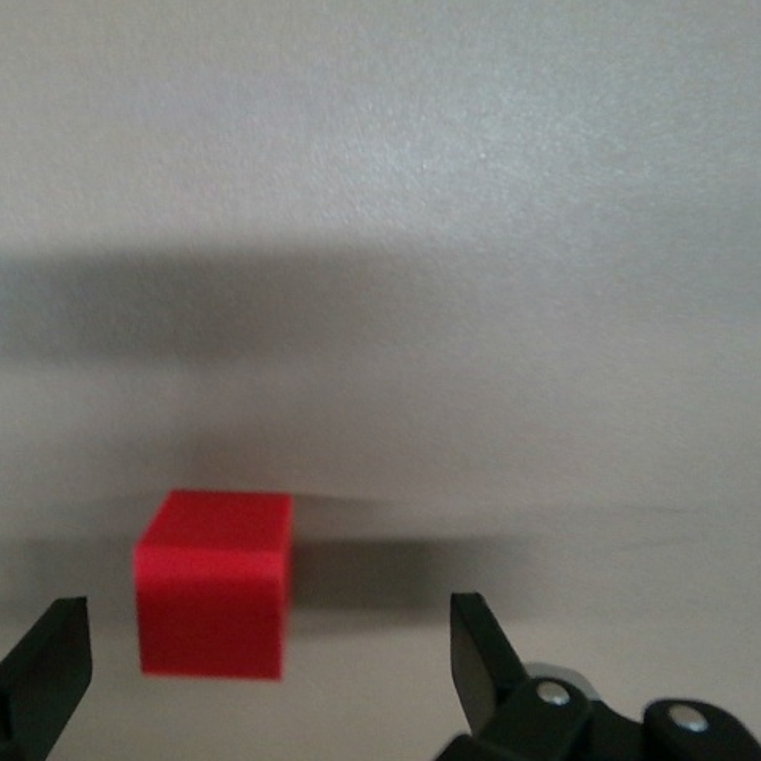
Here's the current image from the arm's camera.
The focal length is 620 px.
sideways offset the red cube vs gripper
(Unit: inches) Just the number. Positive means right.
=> -0.5
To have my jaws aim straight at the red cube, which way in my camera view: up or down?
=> up
